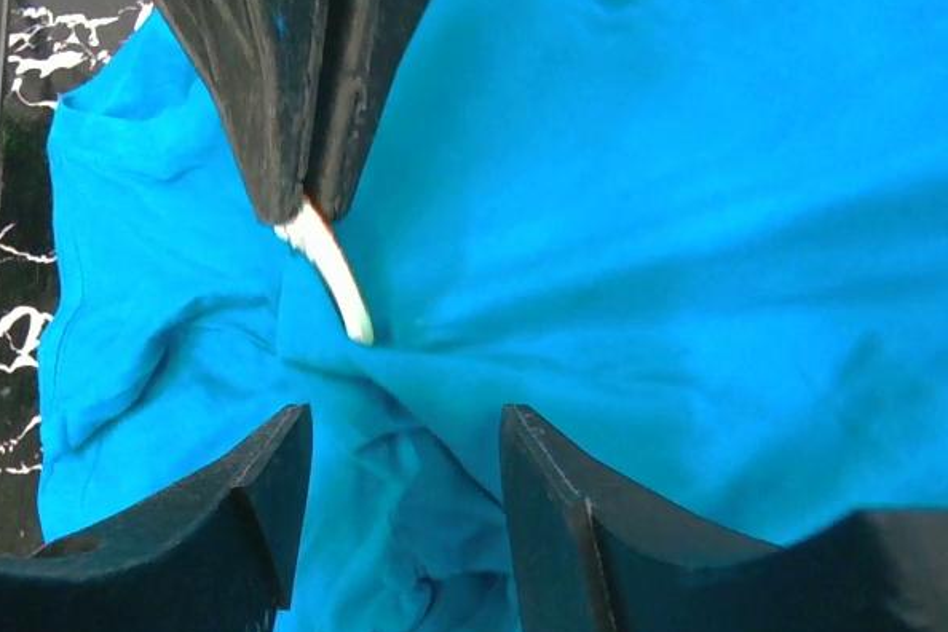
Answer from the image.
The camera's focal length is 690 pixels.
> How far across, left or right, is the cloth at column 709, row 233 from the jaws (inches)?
Right: 3.6 inches
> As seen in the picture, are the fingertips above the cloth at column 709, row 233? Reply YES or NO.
NO
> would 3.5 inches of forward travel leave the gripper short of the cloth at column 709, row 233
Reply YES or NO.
NO
